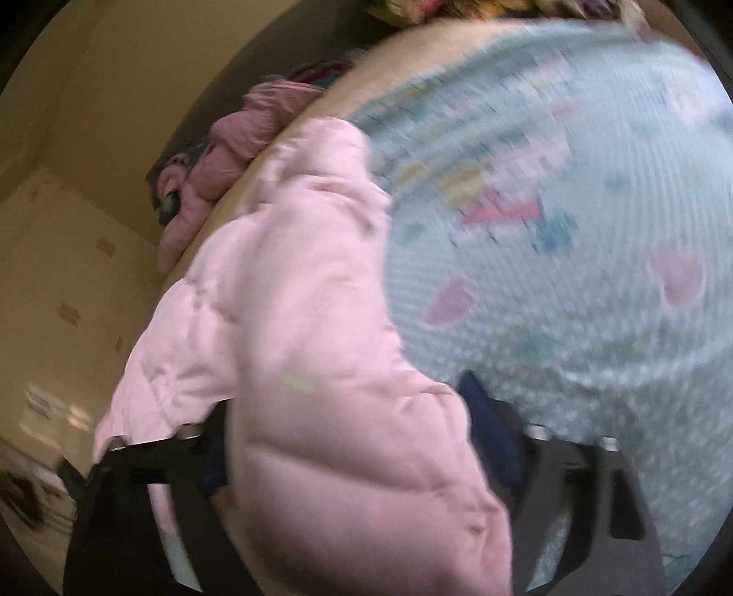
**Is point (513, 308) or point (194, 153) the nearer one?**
point (513, 308)

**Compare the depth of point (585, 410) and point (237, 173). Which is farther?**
point (237, 173)

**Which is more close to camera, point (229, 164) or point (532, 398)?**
point (532, 398)

